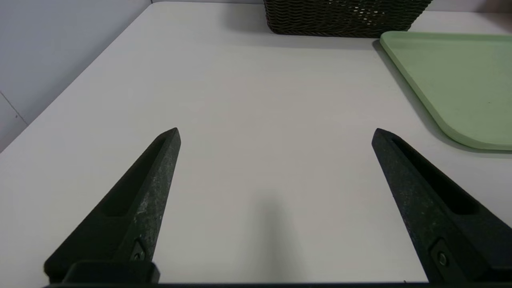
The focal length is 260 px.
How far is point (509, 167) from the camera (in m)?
0.237
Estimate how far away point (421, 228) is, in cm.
8.4
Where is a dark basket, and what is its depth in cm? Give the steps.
Pixel: (345, 18)
Opposite edges: (267, 18), (416, 18)
Size in the image = 416 − 267 = 149 px
Physical size ≈ 23.3 cm
Distance from the camera = focal length × physical size / size in the image = 260 × 23.3 / 149 = 40.7 cm
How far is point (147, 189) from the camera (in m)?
0.082
